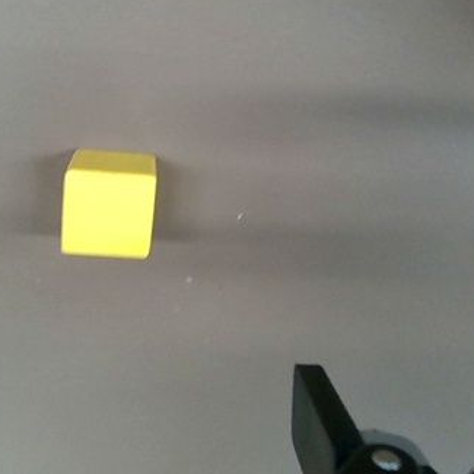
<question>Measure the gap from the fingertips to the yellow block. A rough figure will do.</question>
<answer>156 mm</answer>
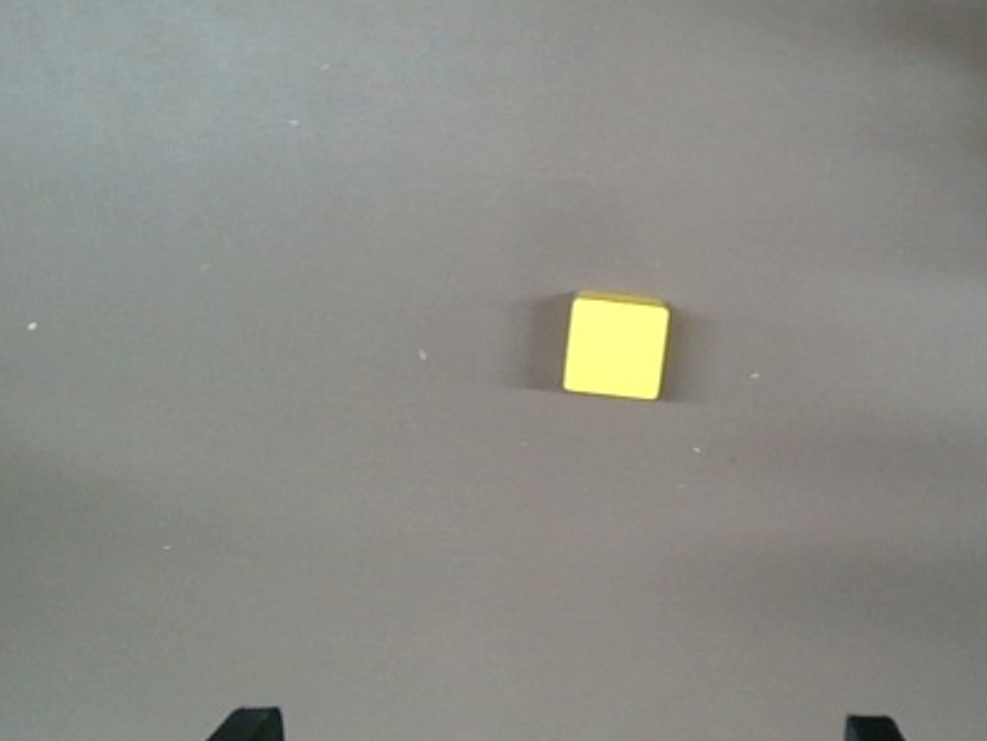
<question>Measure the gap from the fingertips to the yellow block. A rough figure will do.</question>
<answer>348 mm</answer>
